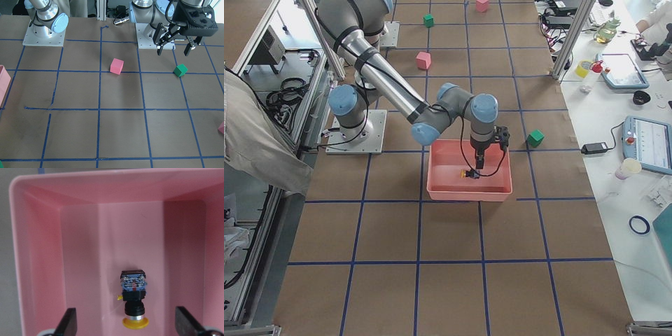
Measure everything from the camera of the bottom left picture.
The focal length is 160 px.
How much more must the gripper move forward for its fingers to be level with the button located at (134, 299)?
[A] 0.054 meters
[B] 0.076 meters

A

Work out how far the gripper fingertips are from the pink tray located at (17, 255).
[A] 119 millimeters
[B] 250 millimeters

A

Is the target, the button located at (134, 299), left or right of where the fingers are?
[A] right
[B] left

A

